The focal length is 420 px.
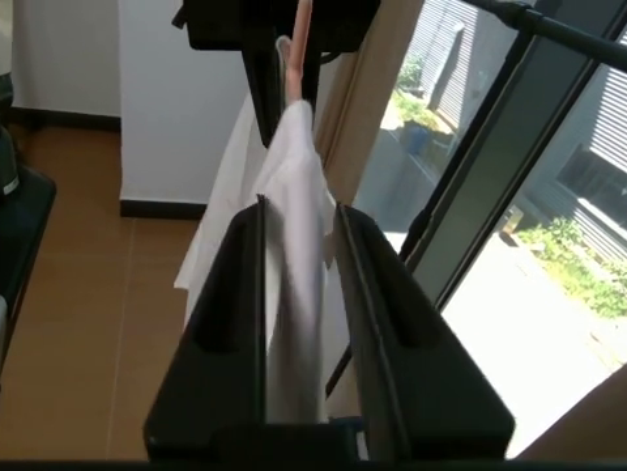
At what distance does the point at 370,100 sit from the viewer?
757mm

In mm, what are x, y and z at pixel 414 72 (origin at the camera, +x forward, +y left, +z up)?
(1412, -326, 529)

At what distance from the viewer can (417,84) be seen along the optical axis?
1.40 m

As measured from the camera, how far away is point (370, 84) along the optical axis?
0.75 metres

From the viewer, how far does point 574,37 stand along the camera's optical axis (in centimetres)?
50.3

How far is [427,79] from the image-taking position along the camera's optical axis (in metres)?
1.35

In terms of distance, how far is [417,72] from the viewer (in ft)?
4.58

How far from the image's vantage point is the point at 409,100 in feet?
4.74

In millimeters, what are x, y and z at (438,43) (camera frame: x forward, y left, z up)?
(1289, -366, 567)

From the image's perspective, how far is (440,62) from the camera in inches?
50.78

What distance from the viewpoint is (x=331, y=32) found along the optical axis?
0.26 metres
